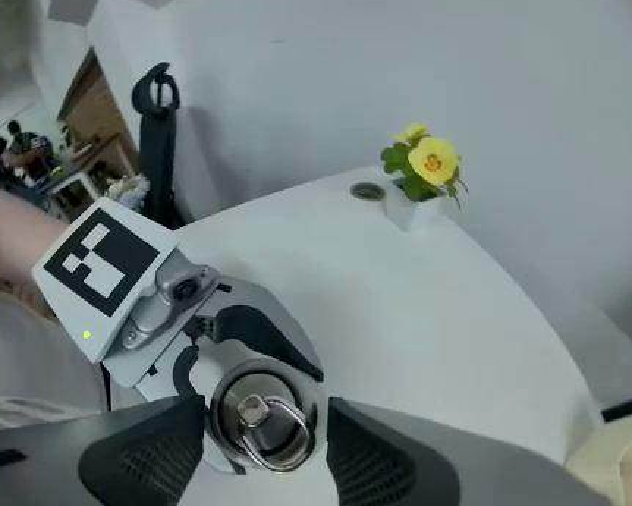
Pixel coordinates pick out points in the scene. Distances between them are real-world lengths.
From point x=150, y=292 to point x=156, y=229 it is 0.04 m.
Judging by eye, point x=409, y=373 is 0.22 m from the camera.
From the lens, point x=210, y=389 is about 0.20 m away.
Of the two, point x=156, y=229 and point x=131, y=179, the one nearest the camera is point x=156, y=229.
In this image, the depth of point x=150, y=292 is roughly 0.11 m.
